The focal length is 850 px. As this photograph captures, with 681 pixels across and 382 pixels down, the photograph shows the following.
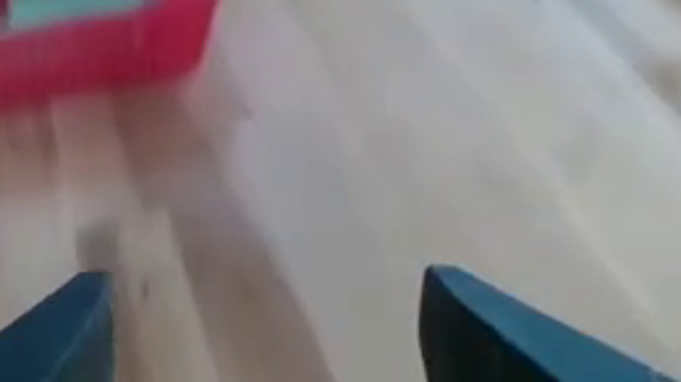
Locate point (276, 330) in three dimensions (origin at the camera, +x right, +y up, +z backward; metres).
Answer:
(-0.028, -0.058, -0.355)

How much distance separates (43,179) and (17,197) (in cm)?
1.7

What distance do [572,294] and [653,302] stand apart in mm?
34

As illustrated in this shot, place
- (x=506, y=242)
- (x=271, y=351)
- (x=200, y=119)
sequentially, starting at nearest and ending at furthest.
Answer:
(x=271, y=351) → (x=506, y=242) → (x=200, y=119)

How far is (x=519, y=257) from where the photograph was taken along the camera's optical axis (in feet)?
1.302

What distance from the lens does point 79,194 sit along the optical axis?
0.393 metres

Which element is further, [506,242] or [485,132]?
[485,132]

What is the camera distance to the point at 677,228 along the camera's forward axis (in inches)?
16.44

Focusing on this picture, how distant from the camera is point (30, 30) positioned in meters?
0.392

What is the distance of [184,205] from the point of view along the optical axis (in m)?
0.397

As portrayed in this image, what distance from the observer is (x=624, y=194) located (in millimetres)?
429

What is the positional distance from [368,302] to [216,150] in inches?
4.44

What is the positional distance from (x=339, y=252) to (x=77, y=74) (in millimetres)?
166

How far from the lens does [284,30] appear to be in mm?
498

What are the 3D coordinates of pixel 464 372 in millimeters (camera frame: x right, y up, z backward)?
(13, -19, -94)

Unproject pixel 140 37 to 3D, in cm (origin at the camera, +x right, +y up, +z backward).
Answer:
(-10.3, 7.9, -42.4)

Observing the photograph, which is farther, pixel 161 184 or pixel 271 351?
pixel 161 184

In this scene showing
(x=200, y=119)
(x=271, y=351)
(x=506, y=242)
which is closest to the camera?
(x=271, y=351)

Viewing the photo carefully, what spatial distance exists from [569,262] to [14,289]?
0.244 meters

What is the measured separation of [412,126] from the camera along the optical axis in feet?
1.475

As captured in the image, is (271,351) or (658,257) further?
(658,257)

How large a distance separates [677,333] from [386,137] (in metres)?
0.156

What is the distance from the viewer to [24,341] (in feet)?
0.264
